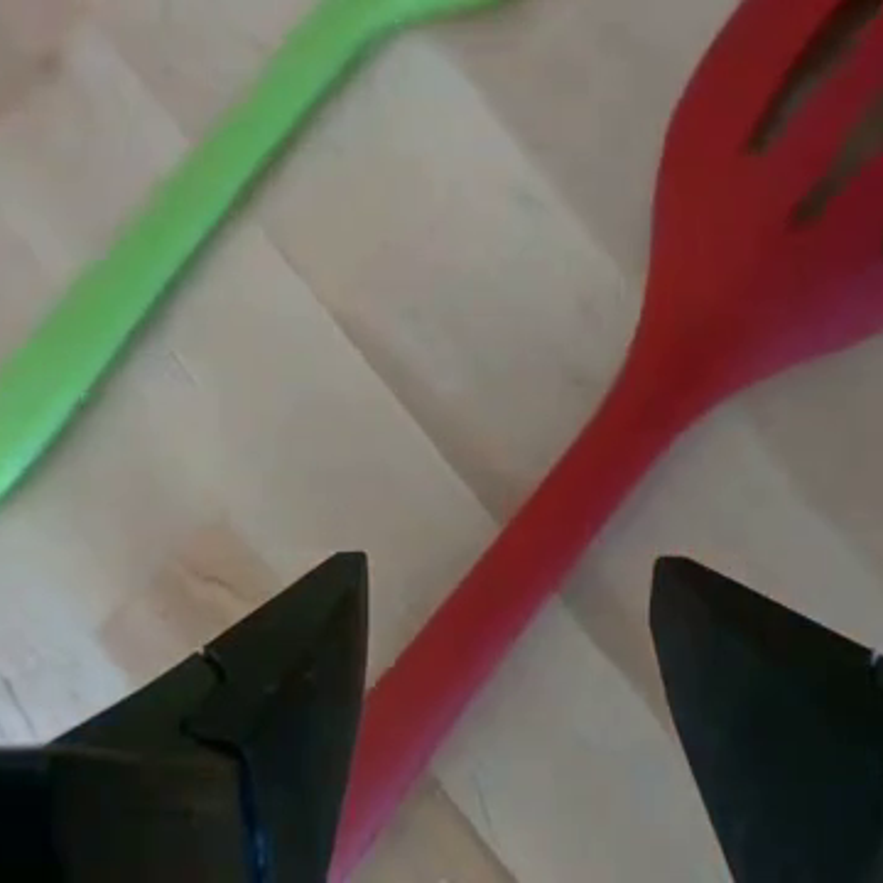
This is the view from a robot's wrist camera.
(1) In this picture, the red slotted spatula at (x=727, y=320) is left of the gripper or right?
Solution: right
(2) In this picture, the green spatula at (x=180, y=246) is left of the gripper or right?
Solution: left
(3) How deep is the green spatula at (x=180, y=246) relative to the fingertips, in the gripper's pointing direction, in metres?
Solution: 0.062
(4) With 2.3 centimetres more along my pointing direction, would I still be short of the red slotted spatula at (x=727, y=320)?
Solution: Yes.
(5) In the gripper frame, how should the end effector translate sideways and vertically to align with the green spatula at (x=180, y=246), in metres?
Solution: 0.061 left and 0.040 up
